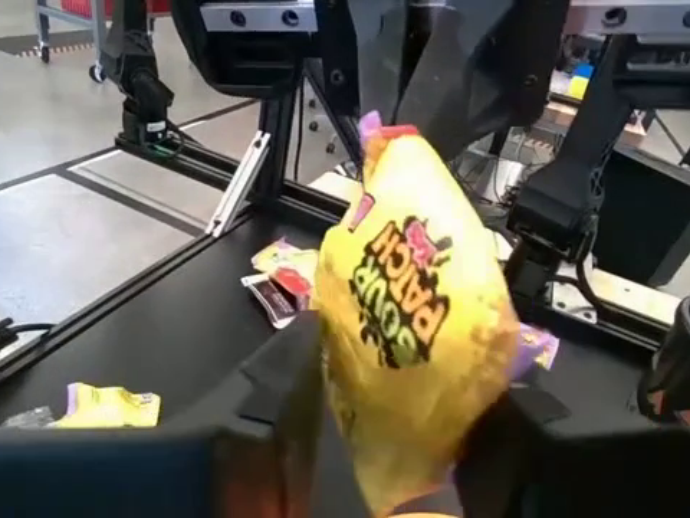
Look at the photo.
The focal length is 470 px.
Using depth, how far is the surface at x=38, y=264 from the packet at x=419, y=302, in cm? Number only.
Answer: 194.6
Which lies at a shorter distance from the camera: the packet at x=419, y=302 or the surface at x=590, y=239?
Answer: packet at x=419, y=302
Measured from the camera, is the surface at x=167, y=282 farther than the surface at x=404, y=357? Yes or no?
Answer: Yes.
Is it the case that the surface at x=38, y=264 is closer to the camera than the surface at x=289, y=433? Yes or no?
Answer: No.
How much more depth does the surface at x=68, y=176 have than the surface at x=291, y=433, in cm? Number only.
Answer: 214.0
